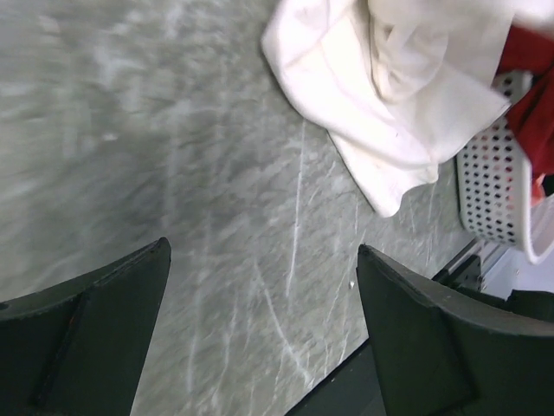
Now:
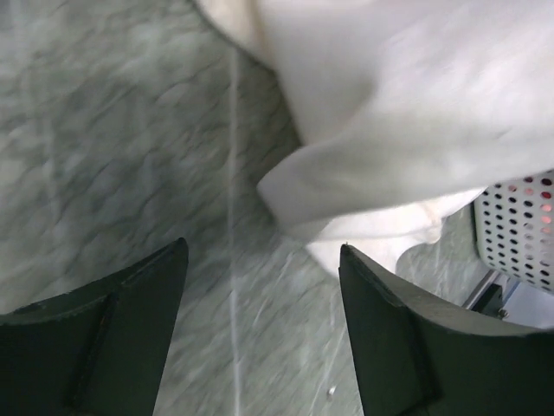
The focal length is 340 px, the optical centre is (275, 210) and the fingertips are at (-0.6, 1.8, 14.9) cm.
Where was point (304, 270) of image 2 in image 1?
[342, 177]
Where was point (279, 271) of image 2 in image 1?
[327, 171]
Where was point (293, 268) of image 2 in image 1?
[335, 172]
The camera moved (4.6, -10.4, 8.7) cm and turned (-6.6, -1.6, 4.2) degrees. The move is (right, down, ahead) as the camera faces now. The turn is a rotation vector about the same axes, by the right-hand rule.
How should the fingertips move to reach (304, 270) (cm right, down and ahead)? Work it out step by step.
In image 1: (342, 177)
Lens distortion: small
Corrected for the turn = (342, 177) rotated by (6.6, 1.6, -4.2) degrees = (349, 131)
Shift in y = 131 - 270 = -139 px
Pixels from centre = 131 - 210 = -79 px
Depth = (focal length * move down - pixels from centre * move ahead) / shift = (340 * (-10.4) - (-79) * 8.7) / (-139) = (-3536 - (-687.3)) / (-139) = -2848.7 / (-139) = 20.5 cm
Right of the camera = (x - centre x) * depth / focal length = (304 - 275) * 20.5 / 340 = 1.7 cm
Down from the camera = (y - centre y) * depth / focal length = (270 - 210) * 20.5 / 340 = 3.6 cm
From the fingertips = (right, down, depth) - fingertips = (1.7, 3.6, 20.5) - (-0.6, 1.8, 14.9) = (2.3, 1.8, 5.6) cm
Between the fingers? no
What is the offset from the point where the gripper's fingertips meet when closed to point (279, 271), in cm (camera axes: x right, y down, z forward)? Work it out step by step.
In image 1: (327, 171)
Lens distortion: small
Corrected for the turn = (327, 171) rotated by (6.6, 1.6, -4.2) degrees = (333, 126)
Shift in y = 126 - 271 = -145 px
Pixels from centre = 126 - 210 = -84 px
Depth = (focal length * move down - pixels from centre * move ahead) / shift = (340 * (-10.4) - (-84) * 8.7) / (-145) = (-3536 - (-730.8)) / (-145) = -2805.2 / (-145) = 19.3 cm
Right of the camera = (x - centre x) * depth / focal length = (279 - 275) * 19.3 / 340 = 0.2 cm
Down from the camera = (y - centre y) * depth / focal length = (271 - 210) * 19.3 / 340 = 3.5 cm
From the fingertips = (right, down, depth) - fingertips = (0.2, 3.5, 19.3) - (-0.6, 1.8, 14.9) = (0.8, 1.7, 4.4) cm
Between the fingers? no
